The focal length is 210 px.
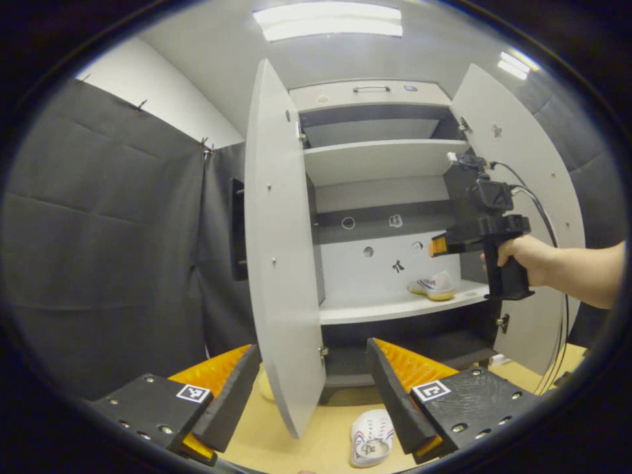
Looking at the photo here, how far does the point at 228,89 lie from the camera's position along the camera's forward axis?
128.1cm

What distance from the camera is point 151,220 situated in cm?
70.8

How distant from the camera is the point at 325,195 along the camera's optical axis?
26.09 inches

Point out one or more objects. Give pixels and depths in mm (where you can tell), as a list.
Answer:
- white low sneaker [371, 446]
- small stickers [369, 252]: 629 mm

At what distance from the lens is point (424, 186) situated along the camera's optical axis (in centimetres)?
62.2

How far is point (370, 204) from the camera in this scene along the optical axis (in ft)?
2.108

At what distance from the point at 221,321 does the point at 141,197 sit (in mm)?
765

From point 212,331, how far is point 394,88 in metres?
1.362

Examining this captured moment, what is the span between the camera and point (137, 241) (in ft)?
2.064

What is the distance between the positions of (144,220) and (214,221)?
0.348 meters

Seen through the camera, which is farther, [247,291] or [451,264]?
[247,291]

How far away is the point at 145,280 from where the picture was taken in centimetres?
63.7

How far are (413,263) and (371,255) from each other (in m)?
0.138

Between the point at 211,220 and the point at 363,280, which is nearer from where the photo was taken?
the point at 363,280

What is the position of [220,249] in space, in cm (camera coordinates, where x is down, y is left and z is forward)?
(6.7, 44.9, 91.4)

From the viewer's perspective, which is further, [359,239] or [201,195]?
[201,195]

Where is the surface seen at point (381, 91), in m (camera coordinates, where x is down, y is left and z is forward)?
(-0.458, -0.183, 0.427)

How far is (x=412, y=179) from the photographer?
62.8 centimetres
